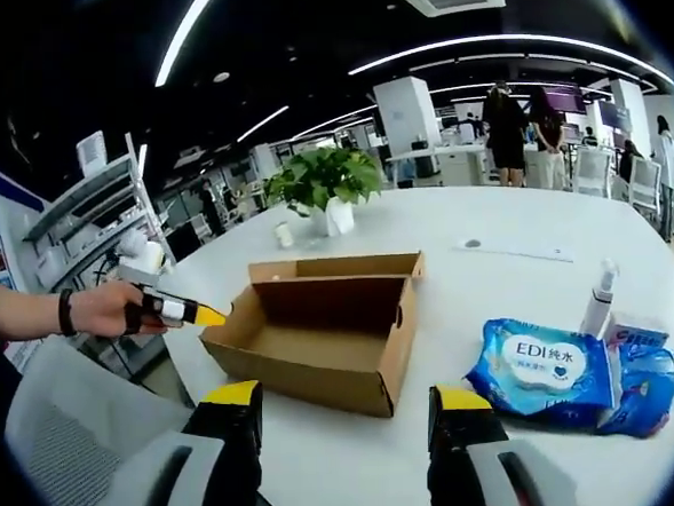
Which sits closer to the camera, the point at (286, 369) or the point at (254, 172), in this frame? The point at (286, 369).
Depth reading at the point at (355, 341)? Roughly 0.34m.
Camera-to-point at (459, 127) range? Roughly 4.25m.
